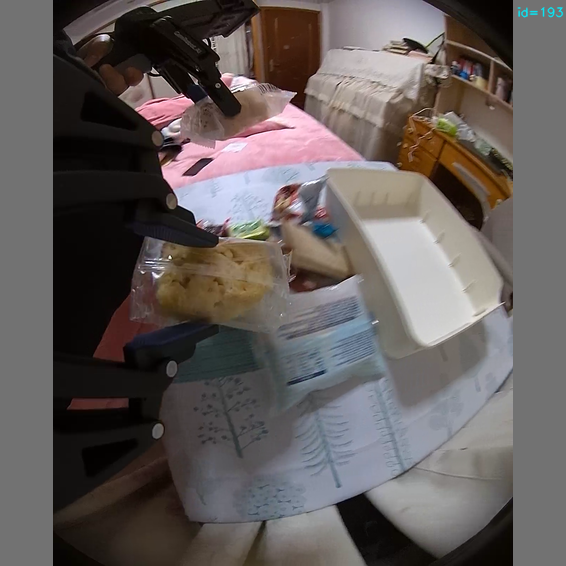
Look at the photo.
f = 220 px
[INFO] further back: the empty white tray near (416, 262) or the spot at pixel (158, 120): The spot at pixel (158, 120).
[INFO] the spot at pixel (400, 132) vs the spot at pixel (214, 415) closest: The spot at pixel (214, 415).
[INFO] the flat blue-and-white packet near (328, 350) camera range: 21.8 centimetres.
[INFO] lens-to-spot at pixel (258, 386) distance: 24.2 centimetres.
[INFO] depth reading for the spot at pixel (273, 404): 22.9 centimetres.
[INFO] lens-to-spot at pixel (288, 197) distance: 32.4 centimetres.
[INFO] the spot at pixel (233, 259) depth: 12.8 centimetres.
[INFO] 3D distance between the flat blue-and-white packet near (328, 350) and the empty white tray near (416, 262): 25.2 centimetres.
